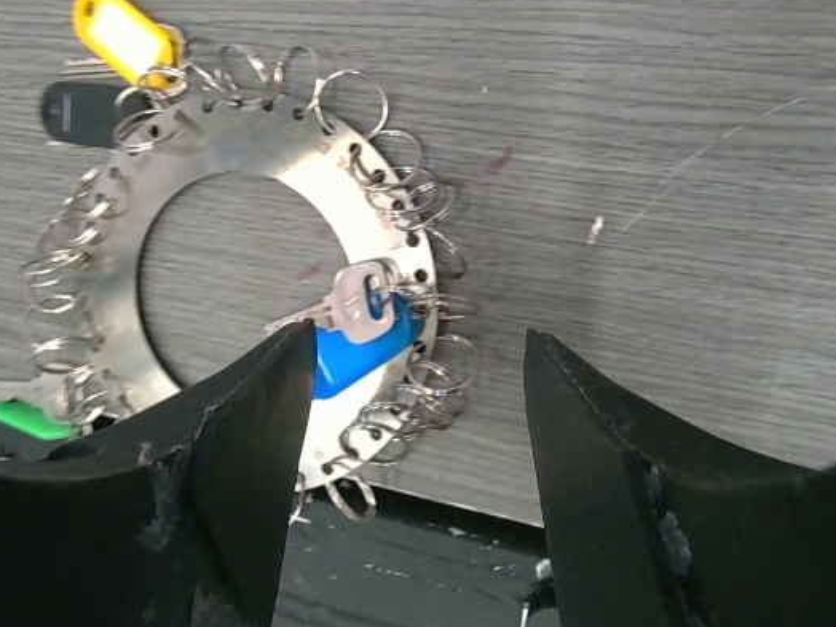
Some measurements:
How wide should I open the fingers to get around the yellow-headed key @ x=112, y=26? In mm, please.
Probably around 21 millimetres.
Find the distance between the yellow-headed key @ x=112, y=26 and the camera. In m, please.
The yellow-headed key @ x=112, y=26 sits about 0.215 metres away.
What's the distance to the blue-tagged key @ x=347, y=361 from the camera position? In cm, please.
Around 19.8 centimetres.
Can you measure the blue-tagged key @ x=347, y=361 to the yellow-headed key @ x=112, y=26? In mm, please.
I'd say 142 millimetres.
